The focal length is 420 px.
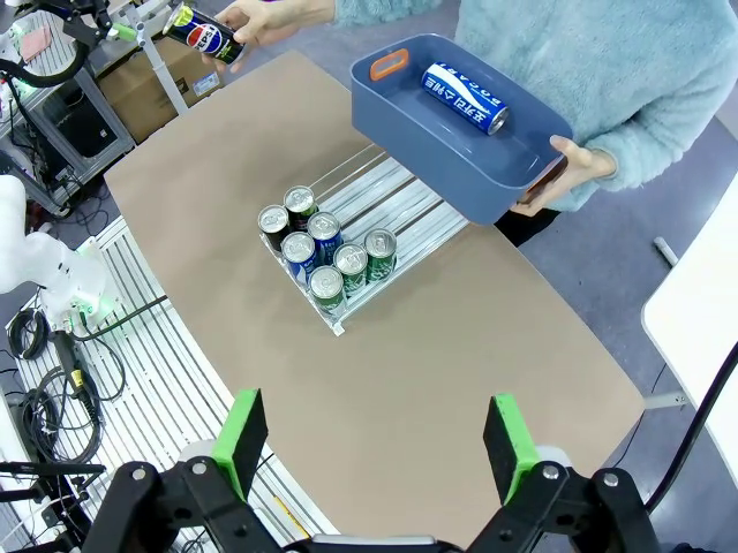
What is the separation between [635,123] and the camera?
531 millimetres

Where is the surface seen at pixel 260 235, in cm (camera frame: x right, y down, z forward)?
(-21.2, -10.1, 79.6)

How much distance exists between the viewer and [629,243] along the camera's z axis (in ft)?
5.844

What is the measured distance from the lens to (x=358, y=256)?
631mm

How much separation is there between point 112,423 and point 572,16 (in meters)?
1.196

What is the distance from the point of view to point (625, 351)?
162.4 centimetres

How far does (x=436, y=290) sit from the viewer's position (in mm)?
758

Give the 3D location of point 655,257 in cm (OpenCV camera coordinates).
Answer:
(147.0, -15.1, 176.0)

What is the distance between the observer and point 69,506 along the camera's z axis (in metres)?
0.708

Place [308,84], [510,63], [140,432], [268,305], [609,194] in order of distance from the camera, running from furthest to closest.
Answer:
[609,194]
[308,84]
[140,432]
[268,305]
[510,63]

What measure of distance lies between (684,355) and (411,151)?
0.748 m

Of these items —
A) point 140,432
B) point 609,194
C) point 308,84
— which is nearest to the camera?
point 140,432

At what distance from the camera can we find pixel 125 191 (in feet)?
2.749

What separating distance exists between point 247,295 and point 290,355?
0.467 feet

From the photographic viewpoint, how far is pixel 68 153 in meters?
1.532

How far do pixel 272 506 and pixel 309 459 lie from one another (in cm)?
20.9

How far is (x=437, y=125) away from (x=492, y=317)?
1.185 ft

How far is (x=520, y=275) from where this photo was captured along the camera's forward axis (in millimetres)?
766

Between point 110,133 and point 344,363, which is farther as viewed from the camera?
point 110,133

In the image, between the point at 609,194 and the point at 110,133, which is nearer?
the point at 110,133

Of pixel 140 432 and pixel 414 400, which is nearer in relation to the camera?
pixel 414 400

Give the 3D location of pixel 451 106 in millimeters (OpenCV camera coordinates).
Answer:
(126, -272, 576)

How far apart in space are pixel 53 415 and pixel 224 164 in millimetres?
759
